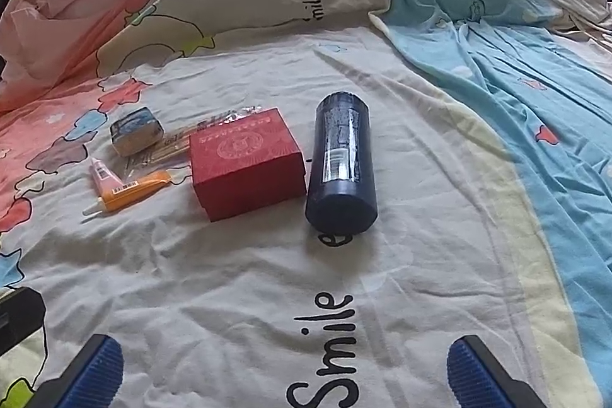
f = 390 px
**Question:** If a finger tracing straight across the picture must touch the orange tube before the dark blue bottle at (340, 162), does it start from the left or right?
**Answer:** left

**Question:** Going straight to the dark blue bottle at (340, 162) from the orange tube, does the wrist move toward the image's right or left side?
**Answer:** right

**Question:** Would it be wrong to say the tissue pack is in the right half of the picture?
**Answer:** yes

